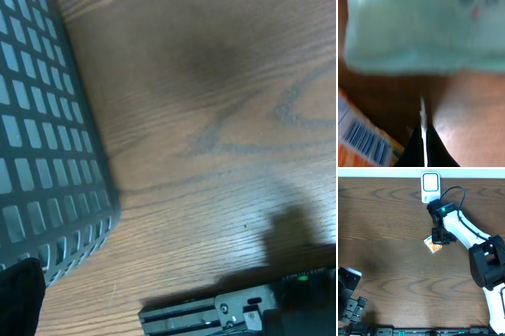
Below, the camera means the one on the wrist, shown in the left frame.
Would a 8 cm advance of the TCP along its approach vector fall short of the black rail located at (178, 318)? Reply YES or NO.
YES
